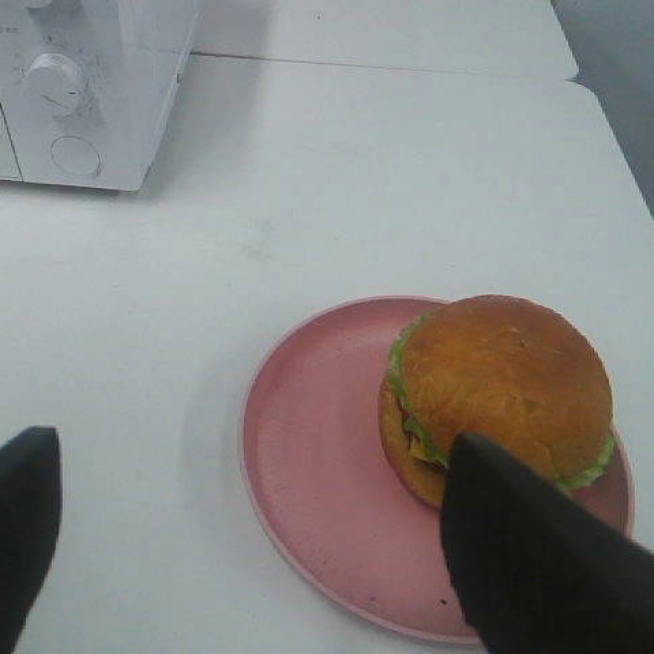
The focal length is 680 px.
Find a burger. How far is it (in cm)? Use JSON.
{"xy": [500, 397], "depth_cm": 30.6}
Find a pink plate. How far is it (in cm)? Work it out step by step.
Location: (312, 448)
Edges: (333, 308), (366, 619)
Span in pixels = sqrt((366 - 333)**2 + (619 - 308)**2) = 313 px
Real span ~ 18.6 cm
Distance = focal length * real span / span in pixels = 680 * 18.6 / 313 = 40.4 cm
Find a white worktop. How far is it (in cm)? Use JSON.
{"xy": [96, 315], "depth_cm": 45.9}
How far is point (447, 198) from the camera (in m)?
0.548
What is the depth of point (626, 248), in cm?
51.8
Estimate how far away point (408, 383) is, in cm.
34.6
